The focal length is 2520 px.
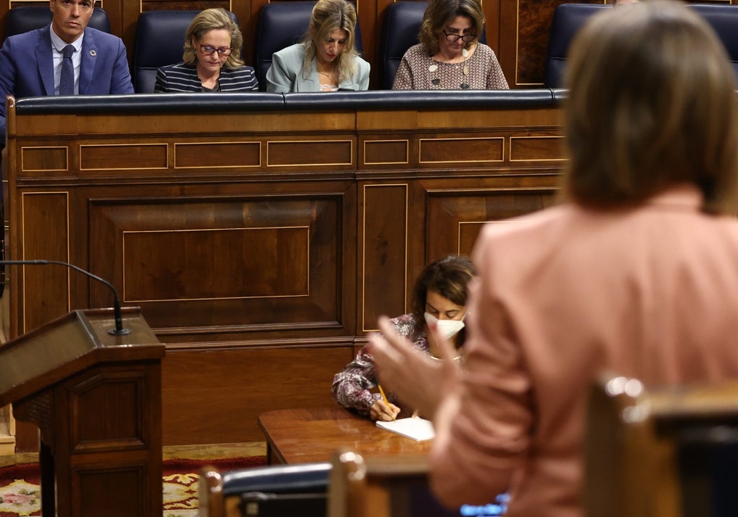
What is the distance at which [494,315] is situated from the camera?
7.48 ft

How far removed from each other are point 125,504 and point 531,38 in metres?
6.83

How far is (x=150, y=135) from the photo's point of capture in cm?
810

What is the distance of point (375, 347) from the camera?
2.80m

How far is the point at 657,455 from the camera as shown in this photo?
166 centimetres

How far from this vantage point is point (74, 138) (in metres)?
7.96

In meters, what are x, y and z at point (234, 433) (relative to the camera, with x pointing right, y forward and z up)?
(-0.45, 8.38, -0.58)

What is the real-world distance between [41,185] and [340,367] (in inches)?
48.5

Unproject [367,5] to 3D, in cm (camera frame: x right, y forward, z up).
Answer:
(0, 1143, 115)

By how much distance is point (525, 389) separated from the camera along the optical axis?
229cm

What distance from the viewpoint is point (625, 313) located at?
221cm

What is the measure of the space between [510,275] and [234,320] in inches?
239

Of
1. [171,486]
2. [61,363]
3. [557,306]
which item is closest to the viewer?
[557,306]

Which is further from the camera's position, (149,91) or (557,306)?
(149,91)

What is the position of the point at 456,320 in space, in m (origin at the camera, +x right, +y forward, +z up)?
(0.22, 6.37, -0.16)

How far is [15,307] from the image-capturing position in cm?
787

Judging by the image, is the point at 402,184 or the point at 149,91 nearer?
the point at 402,184

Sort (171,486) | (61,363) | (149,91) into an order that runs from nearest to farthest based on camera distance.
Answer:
(61,363) → (171,486) → (149,91)

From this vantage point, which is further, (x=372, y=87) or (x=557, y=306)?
(x=372, y=87)

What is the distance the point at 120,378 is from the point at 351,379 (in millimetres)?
1219

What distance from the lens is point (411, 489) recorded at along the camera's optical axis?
9.07 ft

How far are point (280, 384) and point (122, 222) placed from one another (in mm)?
802

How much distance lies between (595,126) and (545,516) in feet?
1.17
